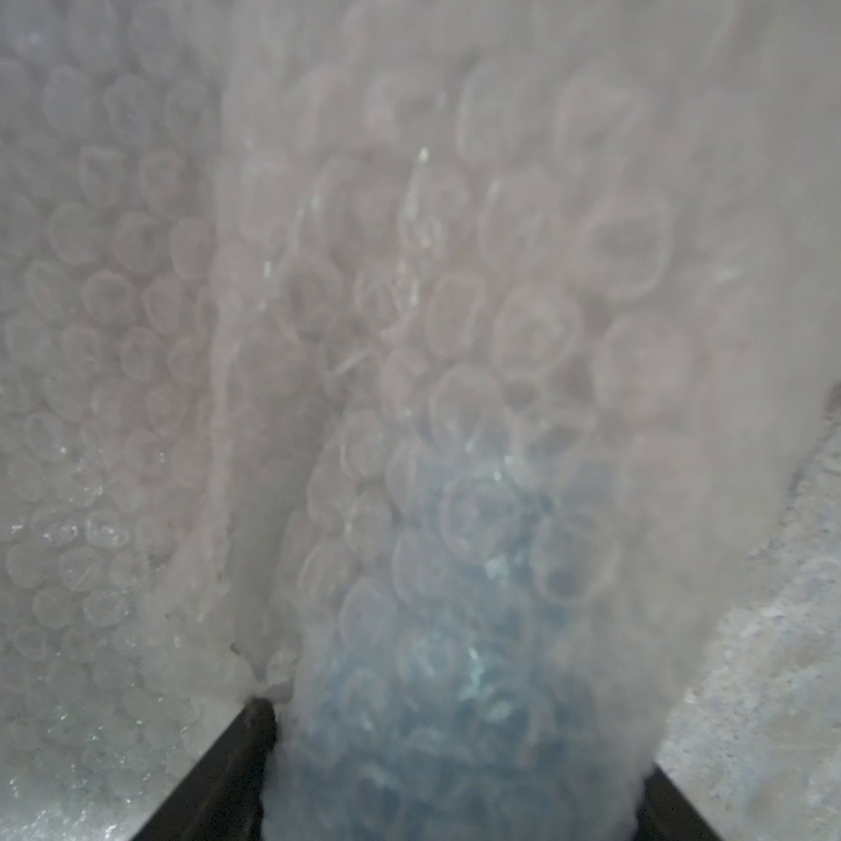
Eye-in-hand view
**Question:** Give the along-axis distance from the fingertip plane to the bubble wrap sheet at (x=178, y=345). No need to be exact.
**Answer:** About 29mm

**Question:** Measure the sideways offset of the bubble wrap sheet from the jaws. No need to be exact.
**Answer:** 50mm left

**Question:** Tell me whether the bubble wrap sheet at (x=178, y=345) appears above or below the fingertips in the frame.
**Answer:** Above

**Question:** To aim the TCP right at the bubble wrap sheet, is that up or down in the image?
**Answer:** Up

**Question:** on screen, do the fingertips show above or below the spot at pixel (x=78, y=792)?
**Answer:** Above

